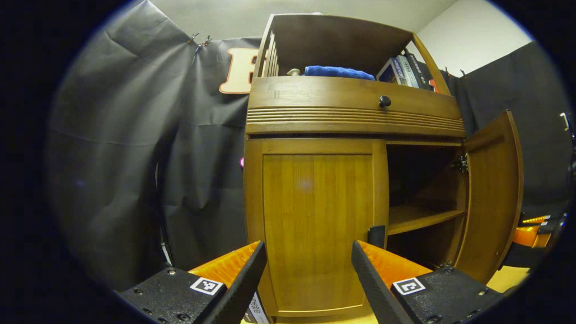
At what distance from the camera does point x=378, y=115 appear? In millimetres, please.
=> 316 mm.
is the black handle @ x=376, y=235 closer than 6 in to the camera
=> No.
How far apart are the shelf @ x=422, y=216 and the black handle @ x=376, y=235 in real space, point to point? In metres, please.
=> 0.223 m.
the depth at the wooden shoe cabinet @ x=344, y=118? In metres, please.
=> 0.317 m.
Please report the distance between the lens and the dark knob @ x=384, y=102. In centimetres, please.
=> 30.0 cm.
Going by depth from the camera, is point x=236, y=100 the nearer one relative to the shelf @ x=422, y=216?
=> No.
